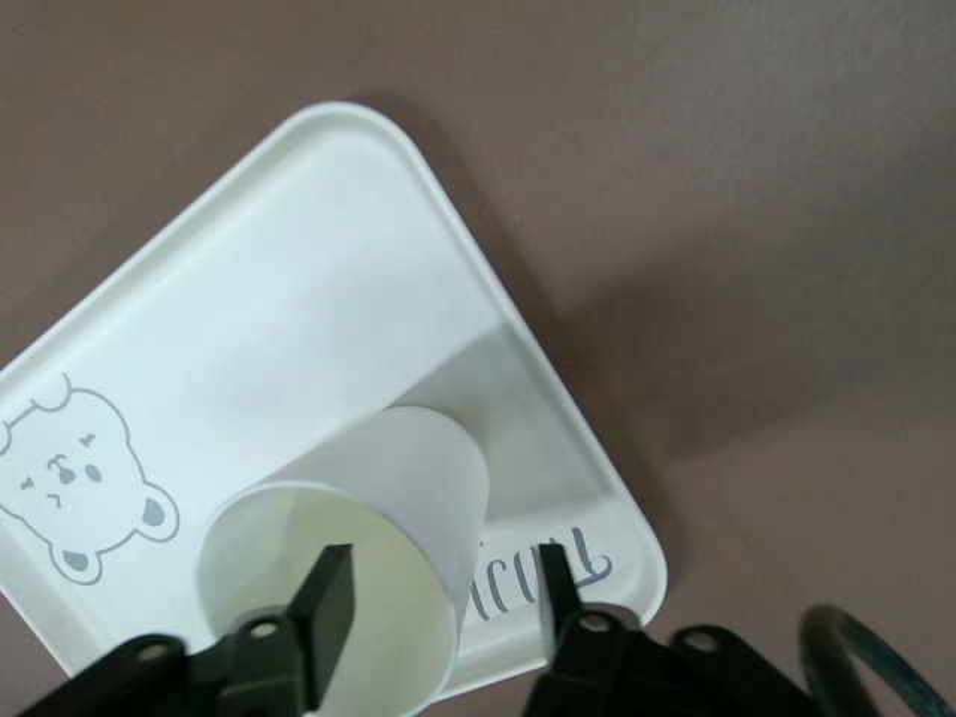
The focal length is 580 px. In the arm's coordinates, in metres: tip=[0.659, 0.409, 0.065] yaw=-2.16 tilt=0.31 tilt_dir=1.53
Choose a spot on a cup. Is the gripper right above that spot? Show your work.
Cup: pixel (426, 471)
Going straight down, the gripper lands at: (482, 497)
Offset right in the picture ≈ -0.007 m
Offset up in the picture ≈ 0.027 m
Picture right, in the arm's axes = (cos(yaw), sin(yaw)) = (cos(-2.16), sin(-2.16)) = (-0.556, -0.831)
Picture up, in the arm's axes = (-sin(yaw), cos(yaw)) = (0.831, -0.556)
Move = offset right * picture right + offset up * picture up = -0.007 * (-0.556, -0.831) + 0.027 * (0.831, -0.556) = (0.026, -0.009) m
Target = tip + move = (0.659, 0.409) + (0.026, -0.009) = (0.685, 0.400) m
Distance to move = sqrt(0.026^2 + (-0.009)^2) = 0.028 m
Lined up (within 0.02 m)? 0.028 >= 0.02, so no
